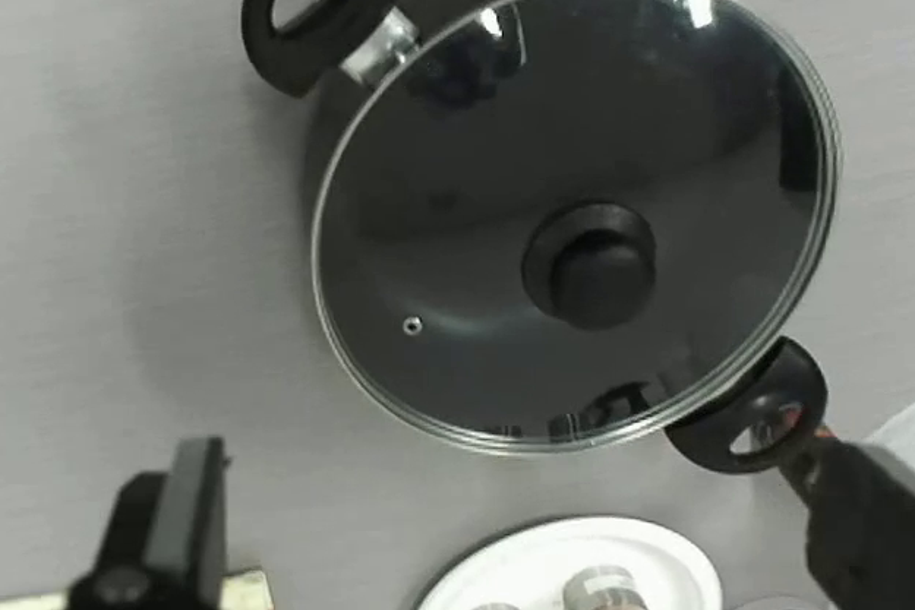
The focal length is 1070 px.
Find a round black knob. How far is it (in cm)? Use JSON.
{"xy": [593, 243], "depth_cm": 46.5}
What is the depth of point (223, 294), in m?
0.629
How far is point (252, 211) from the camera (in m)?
0.602
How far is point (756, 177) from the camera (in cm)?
49.1
